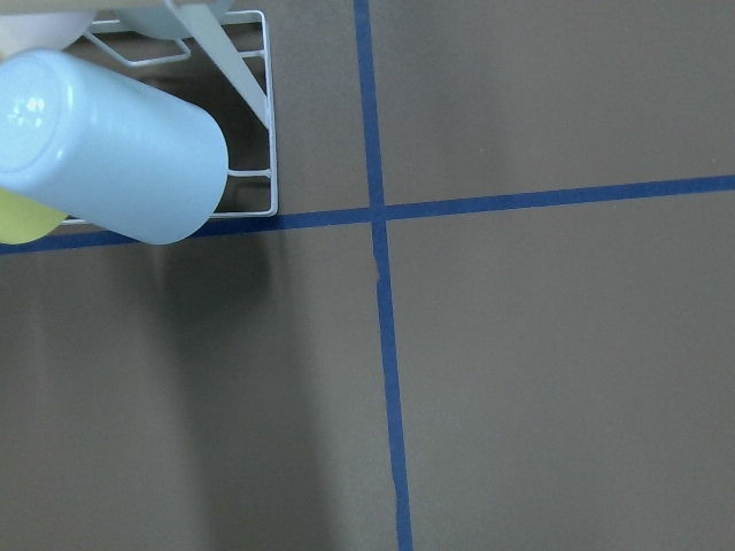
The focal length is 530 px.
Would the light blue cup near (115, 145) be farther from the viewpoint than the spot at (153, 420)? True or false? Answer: false
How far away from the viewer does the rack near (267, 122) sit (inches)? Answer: about 13.4in
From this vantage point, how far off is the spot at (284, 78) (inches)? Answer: about 13.8in
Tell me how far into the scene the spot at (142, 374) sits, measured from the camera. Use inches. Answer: about 14.1in
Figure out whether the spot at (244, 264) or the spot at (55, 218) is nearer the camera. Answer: the spot at (55, 218)
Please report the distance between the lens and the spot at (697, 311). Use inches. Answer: about 13.9in
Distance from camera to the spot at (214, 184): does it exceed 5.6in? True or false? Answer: true
